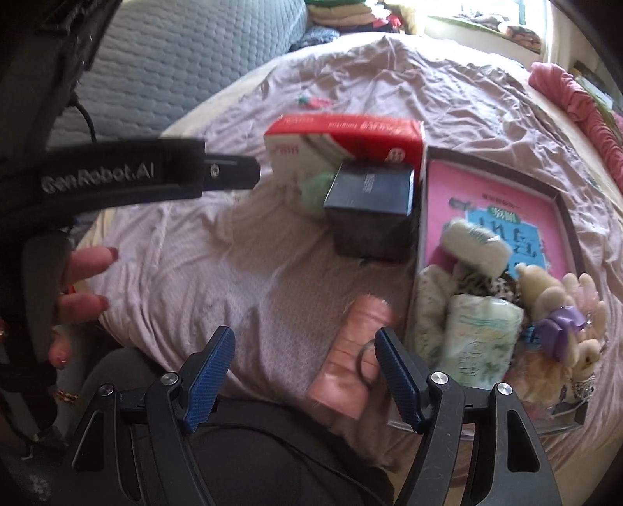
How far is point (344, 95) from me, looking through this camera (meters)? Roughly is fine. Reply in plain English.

Point (344, 95) is at a depth of 0.42 meters.

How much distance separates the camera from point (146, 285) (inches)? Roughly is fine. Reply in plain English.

The range from the camera to point (146, 285) is 10 inches.

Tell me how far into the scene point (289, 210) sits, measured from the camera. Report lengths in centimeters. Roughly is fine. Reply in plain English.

From where the picture was taken, point (289, 210) is about 28 centimeters away.

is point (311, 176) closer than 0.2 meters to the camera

no

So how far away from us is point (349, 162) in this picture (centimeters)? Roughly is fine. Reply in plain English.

Point (349, 162) appears at a camera distance of 22 centimeters.

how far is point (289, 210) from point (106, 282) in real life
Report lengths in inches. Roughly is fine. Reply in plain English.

The estimated distance from point (289, 210) to point (106, 282) is 12 inches.

